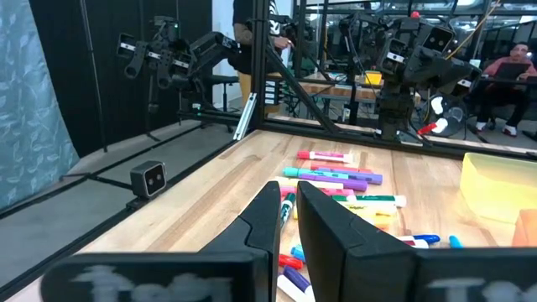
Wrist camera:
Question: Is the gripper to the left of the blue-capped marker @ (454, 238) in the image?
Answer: Yes.

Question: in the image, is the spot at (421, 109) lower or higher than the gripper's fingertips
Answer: Higher.

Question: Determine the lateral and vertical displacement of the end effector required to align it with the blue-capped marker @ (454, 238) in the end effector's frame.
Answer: 238 mm right / 182 mm down.

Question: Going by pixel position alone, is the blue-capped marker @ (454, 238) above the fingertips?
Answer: No.

